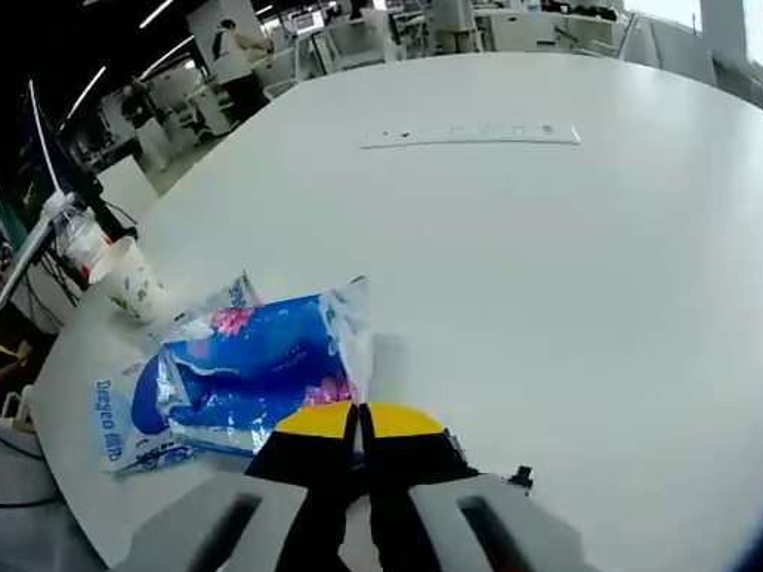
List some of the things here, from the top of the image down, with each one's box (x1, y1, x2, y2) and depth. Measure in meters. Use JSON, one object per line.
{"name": "white power strip", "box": [361, 124, 580, 149], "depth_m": 0.323}
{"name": "white paper cup", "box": [89, 236, 166, 322], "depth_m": 0.253}
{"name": "blue plastic packet", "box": [92, 273, 259, 474], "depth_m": 0.186}
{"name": "blue plastic packet", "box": [158, 278, 371, 455], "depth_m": 0.135}

